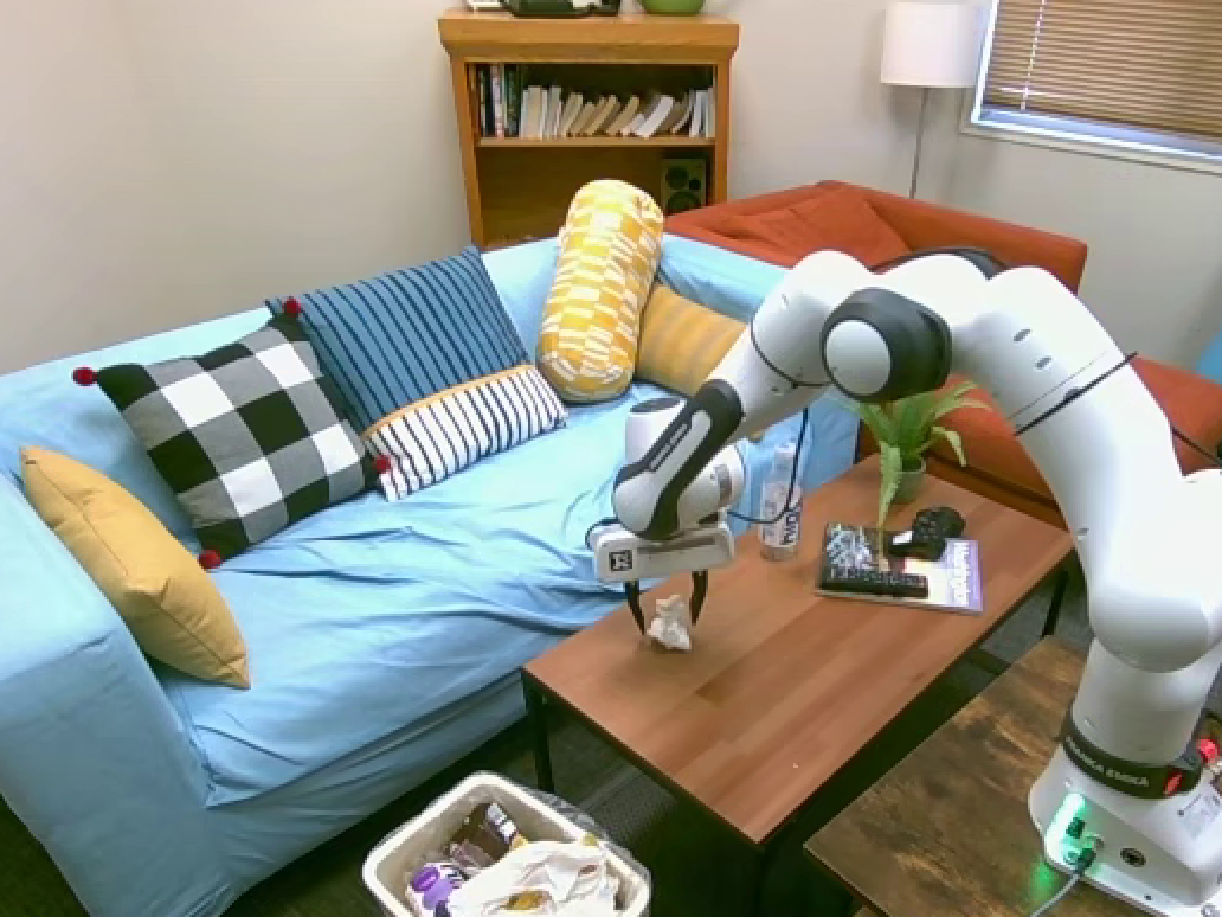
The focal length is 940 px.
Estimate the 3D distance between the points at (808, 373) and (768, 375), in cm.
4.3
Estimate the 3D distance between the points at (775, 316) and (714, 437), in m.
0.14
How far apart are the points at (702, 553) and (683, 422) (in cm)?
31.8
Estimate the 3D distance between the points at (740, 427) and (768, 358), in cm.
8.1
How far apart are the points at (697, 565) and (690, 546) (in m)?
0.03
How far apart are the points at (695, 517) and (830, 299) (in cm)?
33.8
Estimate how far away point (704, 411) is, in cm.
102.1
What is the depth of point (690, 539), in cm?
131.4
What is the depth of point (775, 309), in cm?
96.5
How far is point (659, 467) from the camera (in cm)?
108.3
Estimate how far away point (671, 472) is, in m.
1.08
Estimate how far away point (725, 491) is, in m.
1.17
